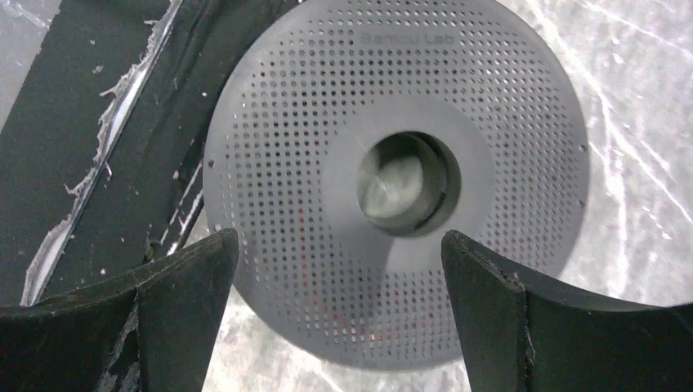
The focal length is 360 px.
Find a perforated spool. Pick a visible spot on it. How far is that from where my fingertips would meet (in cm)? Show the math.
Where the fingertips would meet: pixel (339, 239), depth ≈ 14.9 cm
Perforated spool: pixel (362, 69), depth ≈ 16.4 cm
Forward = object depth - fingertip depth = 16.4 - 14.9 = 1.5 cm
Right of the fingertips ≈ 1.0 cm
Down from the fingertips ≈ -7.7 cm
Straight-line distance = √(forward² + right² + down²) = √(1.5² + 1.0² + (-7.7)²) = 7.9 cm
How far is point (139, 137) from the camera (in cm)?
21.9
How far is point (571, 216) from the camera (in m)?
0.19
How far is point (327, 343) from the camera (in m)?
0.17
